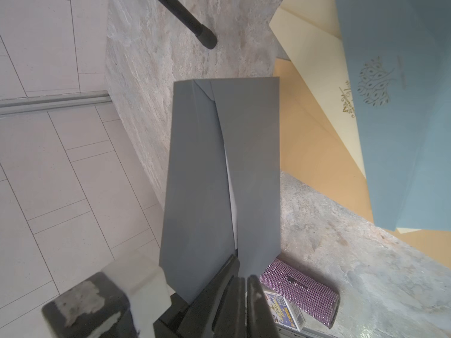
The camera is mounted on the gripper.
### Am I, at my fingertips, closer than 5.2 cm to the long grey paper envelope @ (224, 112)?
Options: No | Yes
No

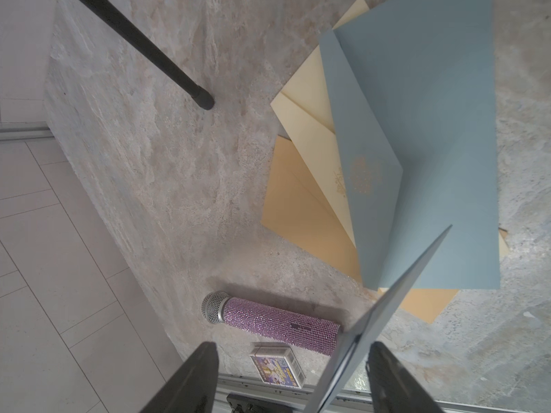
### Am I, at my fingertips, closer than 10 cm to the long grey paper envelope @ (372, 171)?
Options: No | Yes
No

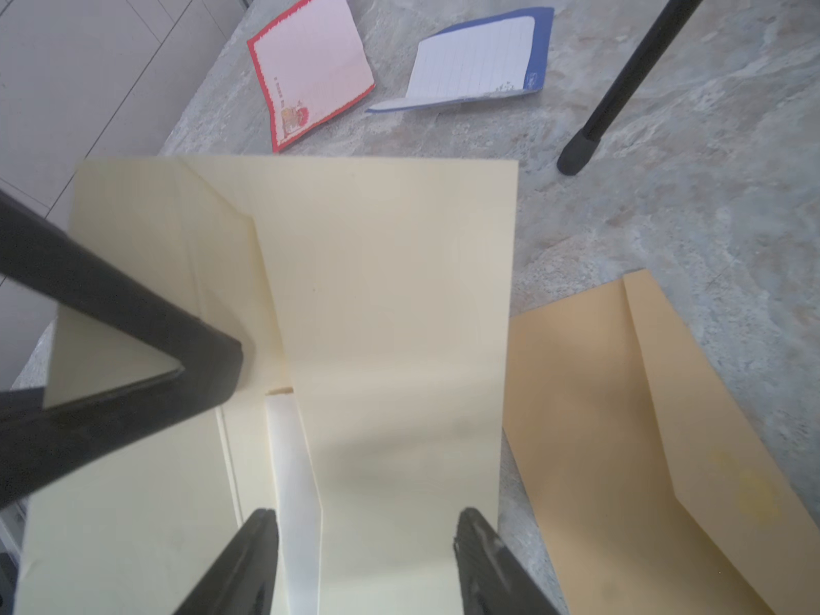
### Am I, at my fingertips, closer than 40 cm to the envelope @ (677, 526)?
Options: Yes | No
Yes

